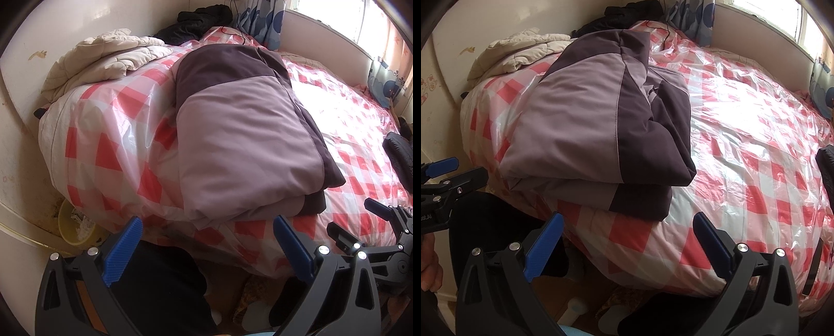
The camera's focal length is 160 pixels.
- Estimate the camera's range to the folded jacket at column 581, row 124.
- 171 mm
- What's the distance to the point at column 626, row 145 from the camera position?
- 163 mm
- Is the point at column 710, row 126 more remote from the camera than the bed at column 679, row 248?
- yes
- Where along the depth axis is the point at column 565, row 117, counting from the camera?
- 177 mm
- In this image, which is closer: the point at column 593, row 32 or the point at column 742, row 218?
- the point at column 742, row 218
